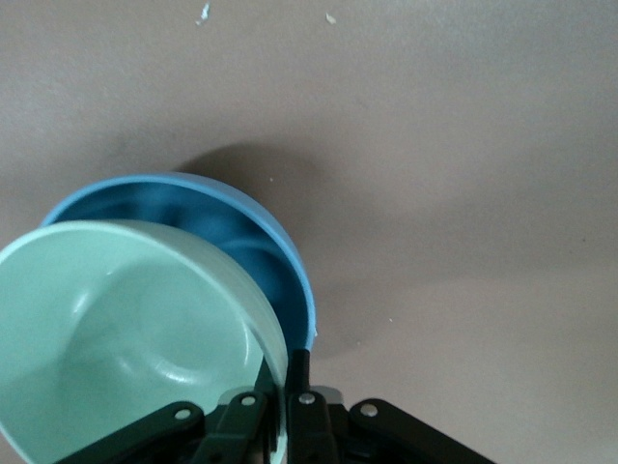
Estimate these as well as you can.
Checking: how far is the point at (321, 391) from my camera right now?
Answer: 13.6 cm
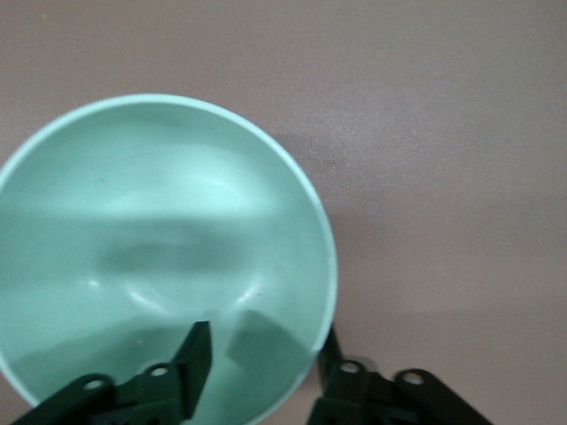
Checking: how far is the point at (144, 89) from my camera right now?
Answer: 16.7 cm
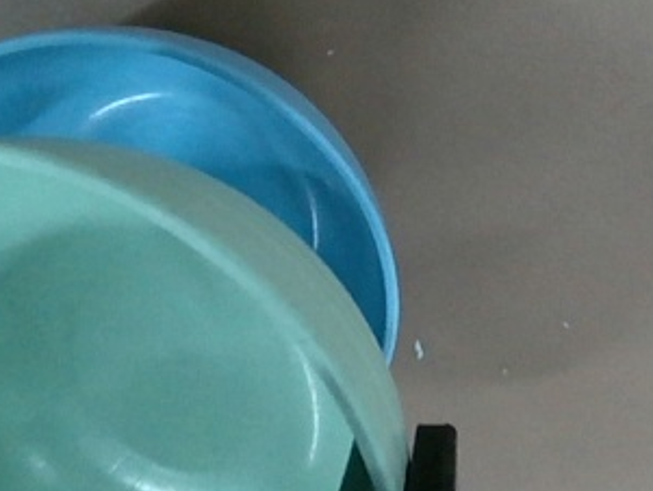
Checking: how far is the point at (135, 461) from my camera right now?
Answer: 20.1 cm
